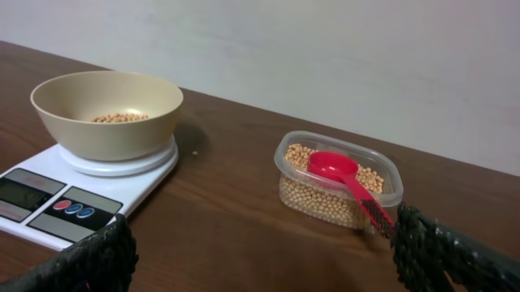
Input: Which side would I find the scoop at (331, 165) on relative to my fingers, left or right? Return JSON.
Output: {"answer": "right"}
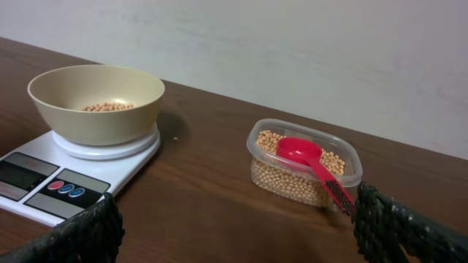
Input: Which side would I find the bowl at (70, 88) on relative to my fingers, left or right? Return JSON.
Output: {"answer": "left"}
